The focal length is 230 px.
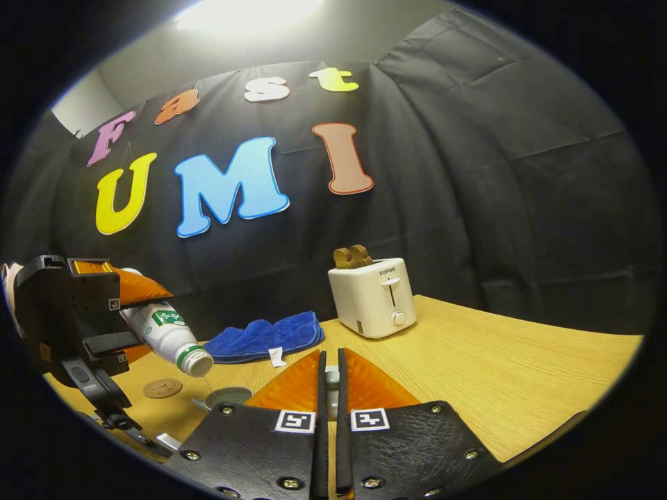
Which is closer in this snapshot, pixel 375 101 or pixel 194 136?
pixel 194 136

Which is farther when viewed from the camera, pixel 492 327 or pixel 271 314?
pixel 271 314

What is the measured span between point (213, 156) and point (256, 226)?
1.146 feet

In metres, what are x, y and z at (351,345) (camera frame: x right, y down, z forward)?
(0.036, 0.209, 0.394)

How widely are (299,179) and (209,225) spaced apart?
323 mm

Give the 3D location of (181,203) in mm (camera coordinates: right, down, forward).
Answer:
(-481, -174, 578)

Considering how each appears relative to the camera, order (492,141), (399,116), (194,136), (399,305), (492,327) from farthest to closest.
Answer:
(399,116), (194,136), (492,141), (399,305), (492,327)

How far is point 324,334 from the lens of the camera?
46.6 cm

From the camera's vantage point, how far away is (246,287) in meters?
0.594

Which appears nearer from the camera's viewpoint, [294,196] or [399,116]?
[294,196]

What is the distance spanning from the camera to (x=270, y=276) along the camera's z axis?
2.016 ft

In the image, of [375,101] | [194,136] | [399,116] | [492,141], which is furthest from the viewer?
[375,101]

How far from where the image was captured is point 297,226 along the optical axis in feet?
2.129

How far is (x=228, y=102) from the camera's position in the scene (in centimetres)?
70.6

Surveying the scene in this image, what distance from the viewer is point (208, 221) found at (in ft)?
1.928

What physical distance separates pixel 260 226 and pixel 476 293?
0.678 metres

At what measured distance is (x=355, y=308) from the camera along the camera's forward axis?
0.429 m

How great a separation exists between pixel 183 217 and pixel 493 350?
81.3 cm

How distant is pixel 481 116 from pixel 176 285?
3.657ft

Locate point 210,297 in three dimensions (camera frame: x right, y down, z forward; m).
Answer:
(-0.355, 0.155, 0.565)

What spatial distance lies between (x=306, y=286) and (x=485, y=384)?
0.541m

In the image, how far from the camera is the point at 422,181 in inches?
27.48

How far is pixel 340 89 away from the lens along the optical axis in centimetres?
83.5
